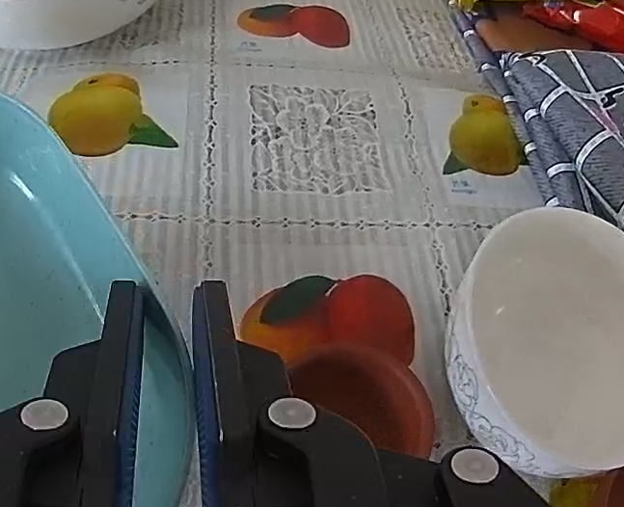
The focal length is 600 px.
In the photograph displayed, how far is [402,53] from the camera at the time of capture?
1.359 feet

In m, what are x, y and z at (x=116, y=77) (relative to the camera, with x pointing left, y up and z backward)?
(0.118, 0.107, -0.337)

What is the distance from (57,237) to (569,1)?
450 millimetres

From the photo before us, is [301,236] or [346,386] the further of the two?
[301,236]

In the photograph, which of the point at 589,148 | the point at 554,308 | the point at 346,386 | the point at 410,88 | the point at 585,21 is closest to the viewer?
the point at 346,386

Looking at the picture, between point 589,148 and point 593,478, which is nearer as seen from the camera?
point 593,478

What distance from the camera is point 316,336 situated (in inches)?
10.97

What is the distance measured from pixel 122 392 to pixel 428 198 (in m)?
0.274

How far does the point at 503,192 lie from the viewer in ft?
1.150

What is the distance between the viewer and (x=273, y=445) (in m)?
0.079

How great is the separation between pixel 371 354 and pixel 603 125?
19.6cm

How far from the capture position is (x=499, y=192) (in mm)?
350

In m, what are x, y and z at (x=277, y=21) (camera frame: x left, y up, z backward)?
(0.021, 0.167, -0.410)

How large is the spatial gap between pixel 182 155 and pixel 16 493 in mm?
280

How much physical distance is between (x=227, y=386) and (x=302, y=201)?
0.777 ft

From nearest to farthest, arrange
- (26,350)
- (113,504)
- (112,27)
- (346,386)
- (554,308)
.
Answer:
(113,504) < (26,350) < (346,386) < (554,308) < (112,27)

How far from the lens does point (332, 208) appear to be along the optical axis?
1.054 feet

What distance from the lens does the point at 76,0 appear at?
297mm

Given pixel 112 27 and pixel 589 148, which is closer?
pixel 589 148

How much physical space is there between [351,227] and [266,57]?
0.142m

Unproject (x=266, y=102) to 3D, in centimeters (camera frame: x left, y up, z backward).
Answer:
(2.7, 9.1, -35.3)

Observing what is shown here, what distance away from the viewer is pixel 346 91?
36.9 centimetres

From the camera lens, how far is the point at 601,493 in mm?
228
